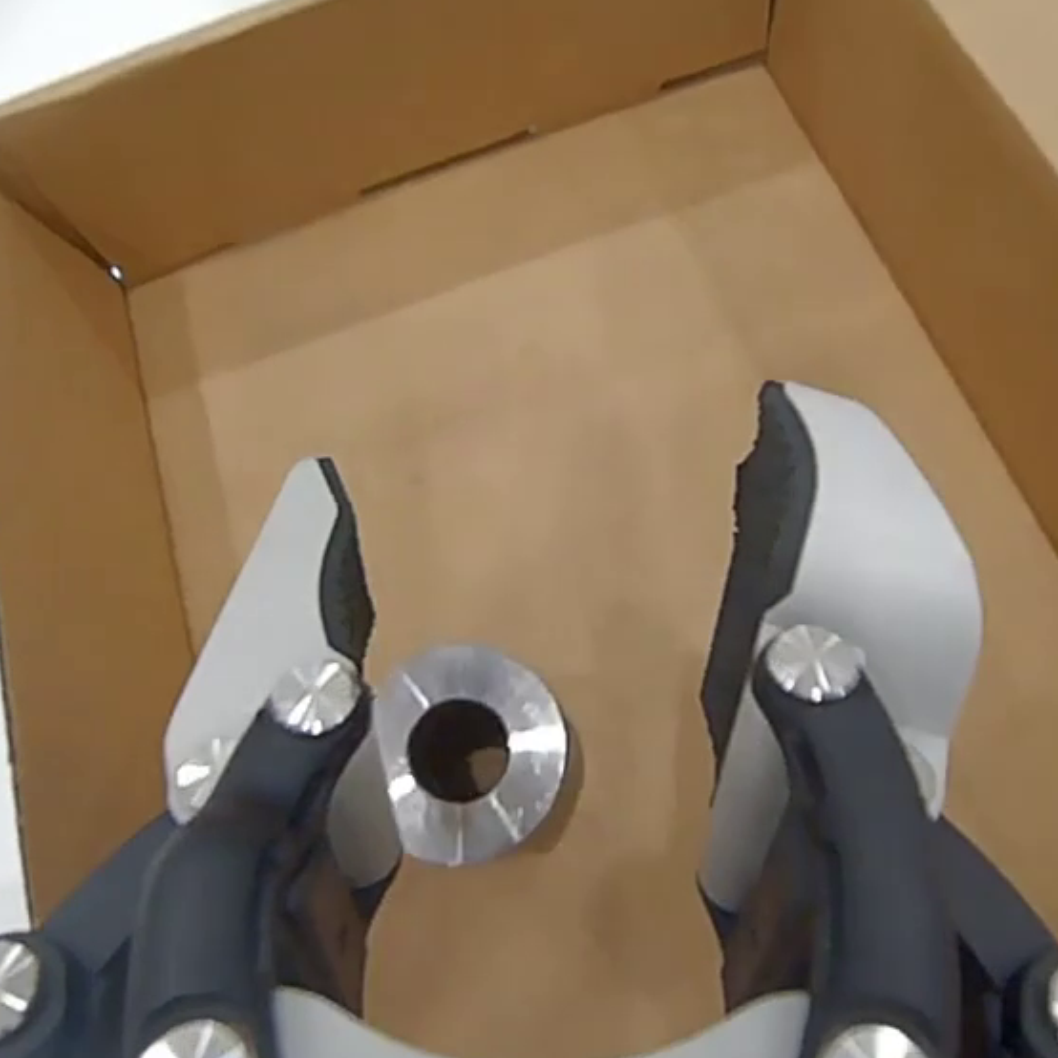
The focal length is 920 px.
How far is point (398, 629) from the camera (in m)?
0.220
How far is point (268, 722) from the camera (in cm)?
8.5
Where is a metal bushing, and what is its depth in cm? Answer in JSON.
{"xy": [463, 755], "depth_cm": 16.7}
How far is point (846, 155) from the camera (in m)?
0.243
